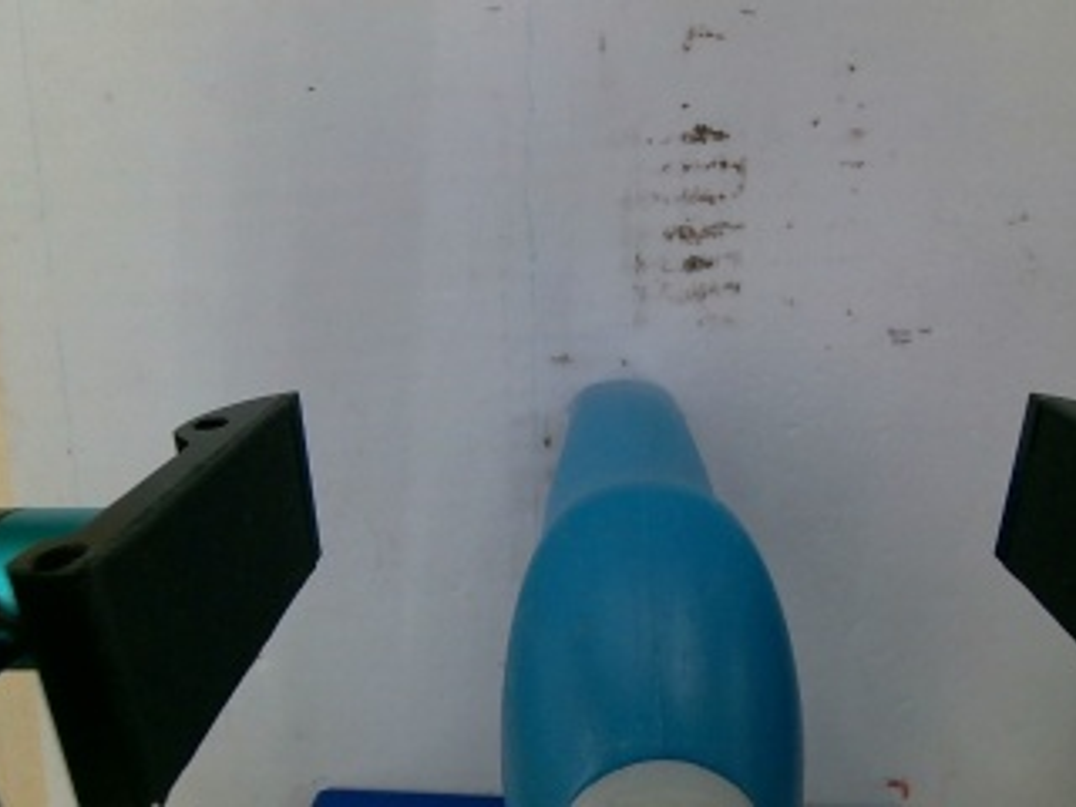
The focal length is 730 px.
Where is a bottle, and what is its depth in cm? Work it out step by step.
Position in the image: (650, 620)
Edges: (519, 593), (775, 593)
Size in the image = 775 - 519 = 256 px
Real size ≈ 4.4 cm
Depth = focal length × real size / size in the image = 730 × 4.4 / 256 = 12.5 cm
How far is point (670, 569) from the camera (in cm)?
12.0
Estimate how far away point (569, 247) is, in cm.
26.2
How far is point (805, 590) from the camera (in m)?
0.286
